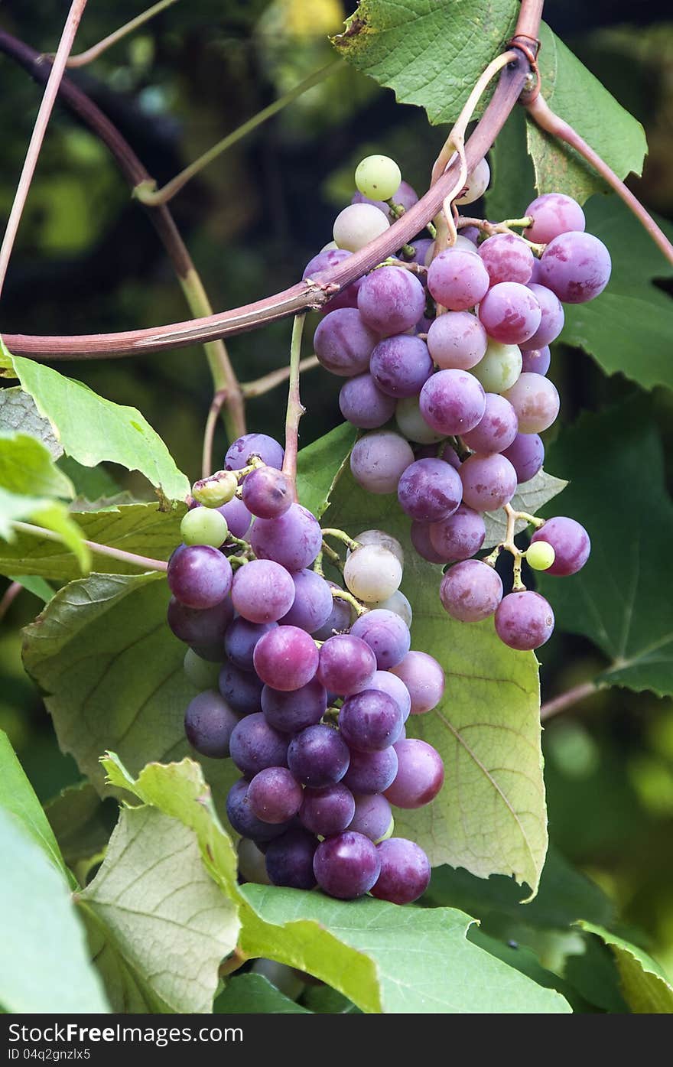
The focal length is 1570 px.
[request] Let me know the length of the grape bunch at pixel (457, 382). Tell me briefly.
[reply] Around 146 millimetres long.
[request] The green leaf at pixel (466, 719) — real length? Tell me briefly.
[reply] Around 144 millimetres long.
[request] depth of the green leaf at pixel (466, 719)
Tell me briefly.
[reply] Maybe 500 millimetres.
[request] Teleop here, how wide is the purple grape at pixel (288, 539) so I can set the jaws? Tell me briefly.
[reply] 20 millimetres
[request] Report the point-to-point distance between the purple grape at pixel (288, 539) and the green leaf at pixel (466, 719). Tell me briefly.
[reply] It's about 104 millimetres.
